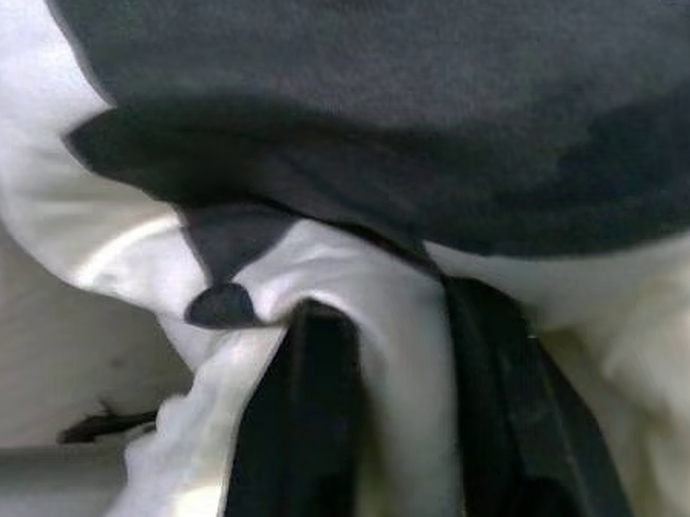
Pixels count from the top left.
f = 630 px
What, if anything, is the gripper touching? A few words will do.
Soft white and dark grey fabric
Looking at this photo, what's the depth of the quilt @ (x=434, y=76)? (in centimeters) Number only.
7.1
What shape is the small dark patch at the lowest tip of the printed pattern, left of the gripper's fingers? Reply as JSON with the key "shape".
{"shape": "rounded"}
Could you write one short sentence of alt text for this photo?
A close-up of soft white and dark grey fabric bunched around two black gripper fingers.
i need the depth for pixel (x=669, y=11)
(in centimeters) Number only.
6.5
